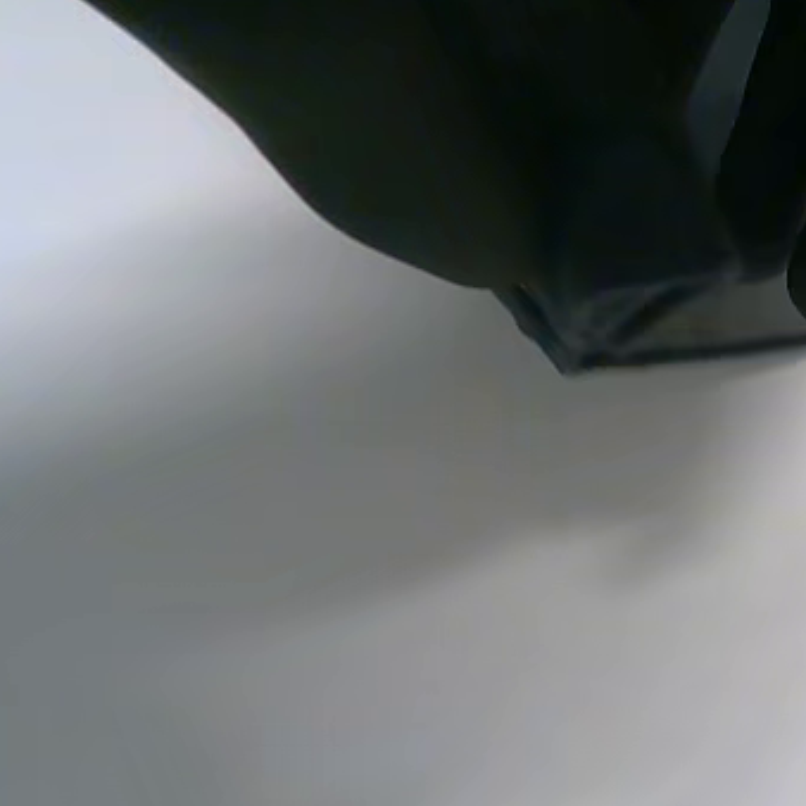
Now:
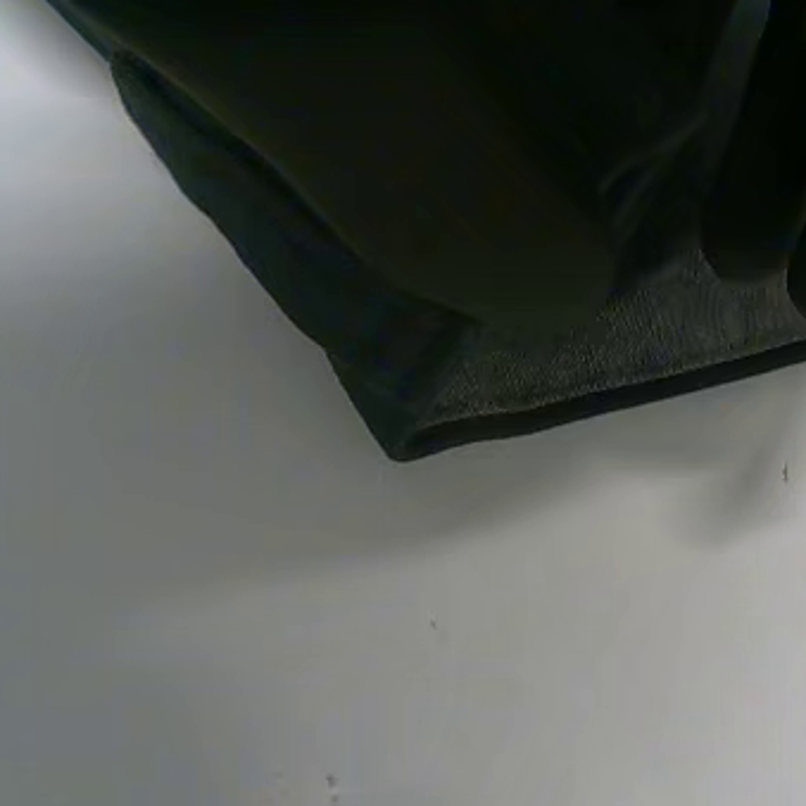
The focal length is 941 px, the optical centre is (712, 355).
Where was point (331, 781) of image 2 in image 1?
out of view
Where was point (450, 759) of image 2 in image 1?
out of view
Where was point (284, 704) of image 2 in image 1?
out of view
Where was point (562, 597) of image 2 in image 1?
out of view
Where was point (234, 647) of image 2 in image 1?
out of view
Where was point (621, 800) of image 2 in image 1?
out of view
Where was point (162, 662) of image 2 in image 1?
out of view
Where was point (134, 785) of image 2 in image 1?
out of view
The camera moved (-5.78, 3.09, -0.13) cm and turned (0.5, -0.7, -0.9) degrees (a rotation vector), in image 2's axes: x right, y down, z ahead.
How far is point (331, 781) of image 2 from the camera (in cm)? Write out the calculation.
In image 1: out of view, so can't triangulate
Depth ≈ 11.3 cm
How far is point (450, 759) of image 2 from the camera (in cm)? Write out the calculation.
In image 1: out of view, so can't triangulate
Depth ≈ 12.0 cm
